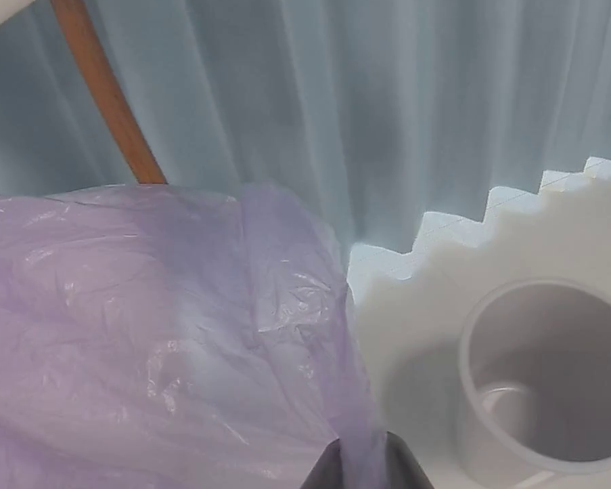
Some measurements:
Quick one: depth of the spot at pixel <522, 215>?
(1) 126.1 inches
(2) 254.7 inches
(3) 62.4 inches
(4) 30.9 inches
4
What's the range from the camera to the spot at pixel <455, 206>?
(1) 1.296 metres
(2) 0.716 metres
2
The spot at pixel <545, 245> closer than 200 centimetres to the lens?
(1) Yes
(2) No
1
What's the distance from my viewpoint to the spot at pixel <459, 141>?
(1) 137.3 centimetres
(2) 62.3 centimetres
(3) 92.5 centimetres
2
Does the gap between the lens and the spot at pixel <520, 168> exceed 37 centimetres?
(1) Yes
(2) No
1
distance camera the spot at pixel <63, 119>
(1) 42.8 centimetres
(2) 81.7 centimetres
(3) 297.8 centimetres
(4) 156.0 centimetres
1
